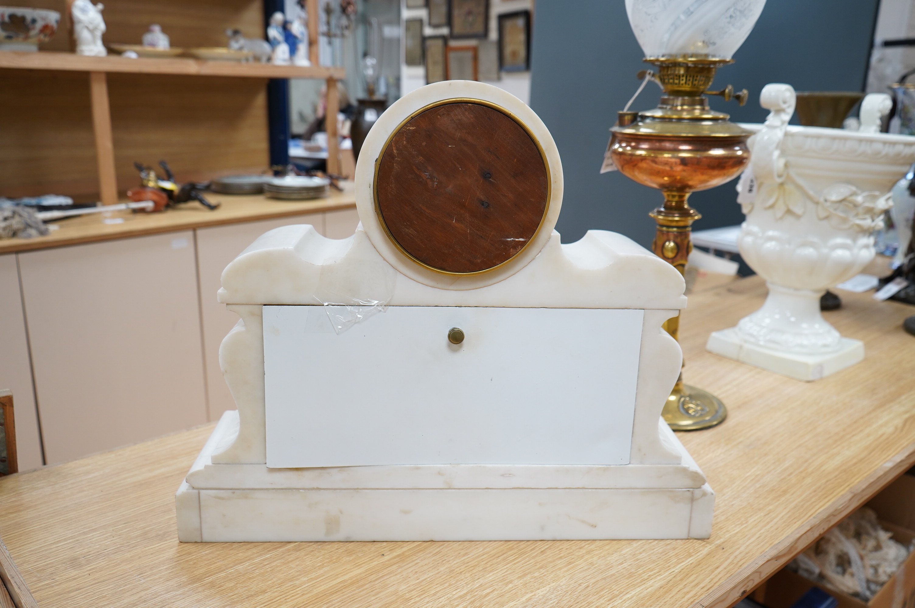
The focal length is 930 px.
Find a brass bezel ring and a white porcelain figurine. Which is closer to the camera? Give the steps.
Brass bezel ring: pixel (436, 106), depth ≈ 81.0 cm
White porcelain figurine: pixel (300, 38), depth ≈ 212.1 cm
Comparison: 81.0 < 212.1
Closer to the camera: brass bezel ring
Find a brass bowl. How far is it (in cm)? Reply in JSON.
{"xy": [680, 159], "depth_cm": 96.2}
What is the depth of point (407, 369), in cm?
85.9
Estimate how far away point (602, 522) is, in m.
0.894
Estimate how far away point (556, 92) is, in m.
2.063
